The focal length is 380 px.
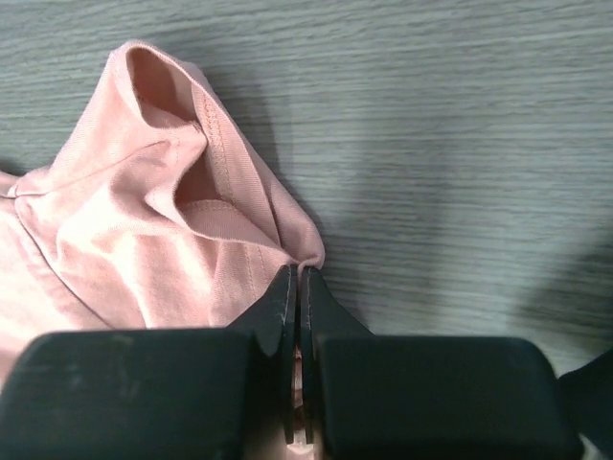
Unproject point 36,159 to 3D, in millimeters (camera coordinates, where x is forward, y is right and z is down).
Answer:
(199, -145, -38)

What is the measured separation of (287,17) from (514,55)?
3.13 inches

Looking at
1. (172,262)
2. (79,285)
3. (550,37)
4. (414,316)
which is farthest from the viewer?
(79,285)

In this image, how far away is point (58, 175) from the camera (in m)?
0.182

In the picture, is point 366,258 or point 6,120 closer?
point 366,258

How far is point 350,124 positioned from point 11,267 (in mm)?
215

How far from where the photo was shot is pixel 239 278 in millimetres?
157

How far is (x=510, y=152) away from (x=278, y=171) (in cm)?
8.4

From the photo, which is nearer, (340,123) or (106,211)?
(340,123)

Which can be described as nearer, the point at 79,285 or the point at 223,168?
the point at 223,168

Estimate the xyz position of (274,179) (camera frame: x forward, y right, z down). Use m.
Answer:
(0.151, -0.013, -0.020)

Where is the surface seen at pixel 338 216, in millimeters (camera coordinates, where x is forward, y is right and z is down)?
(148, 12, -5)

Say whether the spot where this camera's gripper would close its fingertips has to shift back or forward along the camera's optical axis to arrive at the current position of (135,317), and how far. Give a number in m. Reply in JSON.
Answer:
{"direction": "forward", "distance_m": 0.039}

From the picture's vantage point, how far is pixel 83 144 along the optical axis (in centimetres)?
16.9

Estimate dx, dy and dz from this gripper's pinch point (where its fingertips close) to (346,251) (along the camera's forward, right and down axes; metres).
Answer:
(0.001, 0.018, -0.009)

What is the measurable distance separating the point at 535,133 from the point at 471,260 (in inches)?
1.84

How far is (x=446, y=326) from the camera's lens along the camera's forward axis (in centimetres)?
14.3

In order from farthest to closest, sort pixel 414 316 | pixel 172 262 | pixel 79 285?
pixel 79 285
pixel 172 262
pixel 414 316

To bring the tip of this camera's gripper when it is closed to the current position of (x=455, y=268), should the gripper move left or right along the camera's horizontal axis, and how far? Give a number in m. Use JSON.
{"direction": "right", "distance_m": 0.057}

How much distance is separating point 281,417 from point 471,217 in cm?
9.8

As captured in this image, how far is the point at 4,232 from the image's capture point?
0.211 metres

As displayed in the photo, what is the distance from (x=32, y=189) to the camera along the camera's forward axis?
0.635 ft

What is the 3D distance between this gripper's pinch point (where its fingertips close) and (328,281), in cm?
1.3

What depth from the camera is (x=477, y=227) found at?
0.433ft

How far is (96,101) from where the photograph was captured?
0.158m

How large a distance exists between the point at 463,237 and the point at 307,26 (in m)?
0.095

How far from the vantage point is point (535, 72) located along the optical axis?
0.381ft
